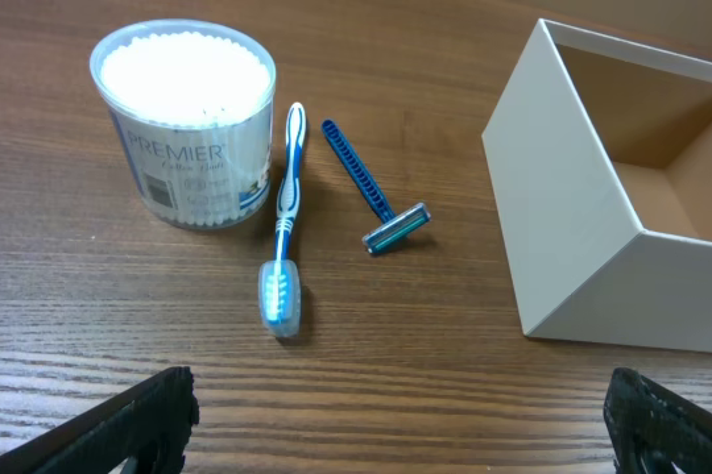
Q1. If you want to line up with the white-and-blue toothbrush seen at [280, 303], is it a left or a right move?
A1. left

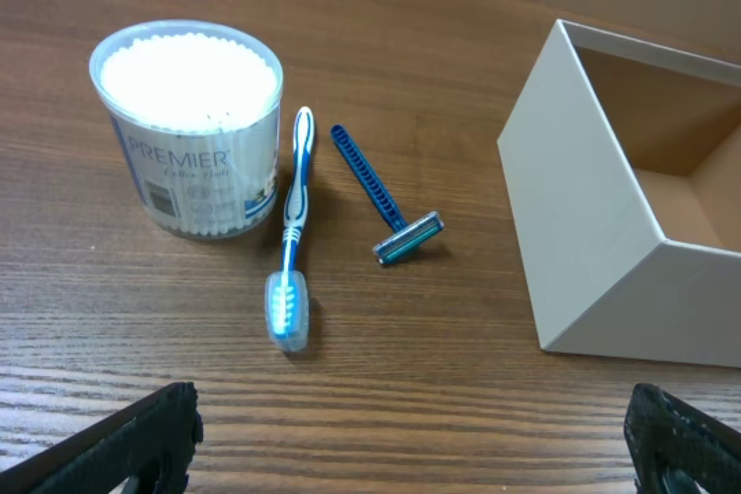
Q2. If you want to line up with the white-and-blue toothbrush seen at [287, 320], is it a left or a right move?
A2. left

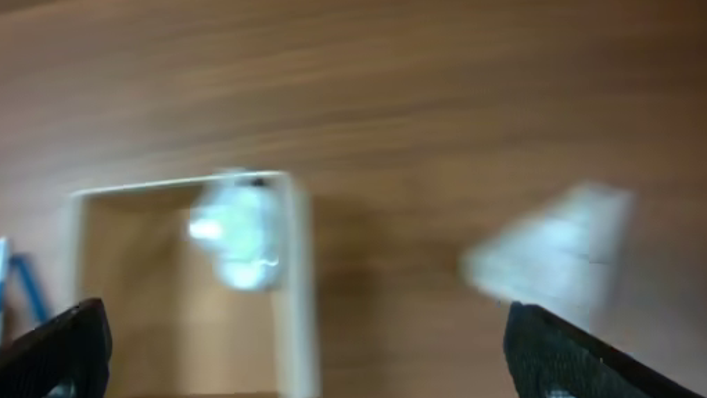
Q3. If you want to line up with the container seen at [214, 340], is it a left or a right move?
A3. left

